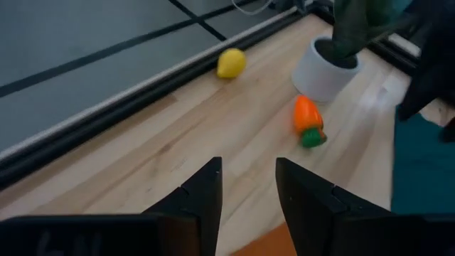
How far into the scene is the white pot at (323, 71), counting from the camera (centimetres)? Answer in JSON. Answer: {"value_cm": 36.7}
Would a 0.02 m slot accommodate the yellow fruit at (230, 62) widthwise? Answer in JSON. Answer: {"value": false}
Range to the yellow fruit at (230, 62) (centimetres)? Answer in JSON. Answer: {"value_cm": 36.8}
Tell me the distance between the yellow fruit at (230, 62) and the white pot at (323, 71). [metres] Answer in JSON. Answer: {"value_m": 0.150}
